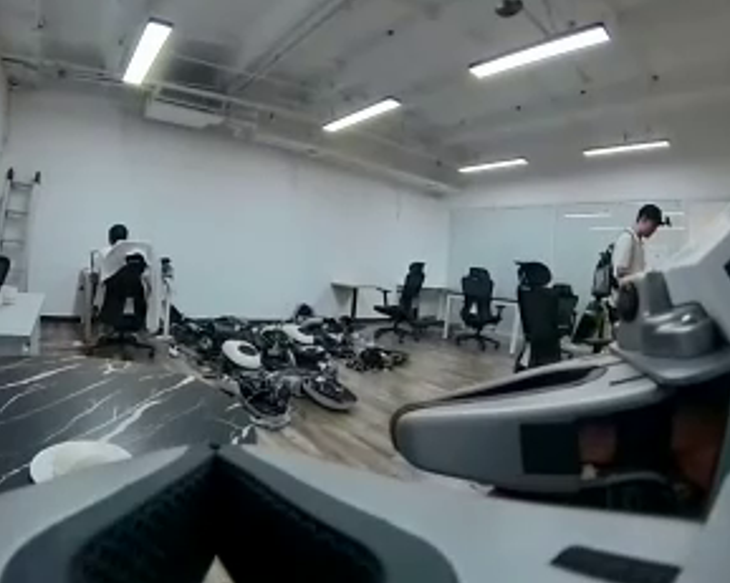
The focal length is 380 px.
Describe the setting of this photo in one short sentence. It is an office-like room with white walls, a wood-look floor and long ceiling lights.
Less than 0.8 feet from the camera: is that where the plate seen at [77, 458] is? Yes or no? No.
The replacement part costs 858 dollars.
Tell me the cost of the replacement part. 858 dollars
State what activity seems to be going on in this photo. One person sits near the far wall and another stands on the right looking down, but the exact task isn't clear.
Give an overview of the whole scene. A large white-walled room has a big pile of mostly black and white equipment on the floor. One person is seated at the left near a ladder, and another wearing a dark cap stands at the right, with desks and black office chairs along the back. Grey and white robot-like parts fill the foreground, beside a dark surface with white marble-like veins.
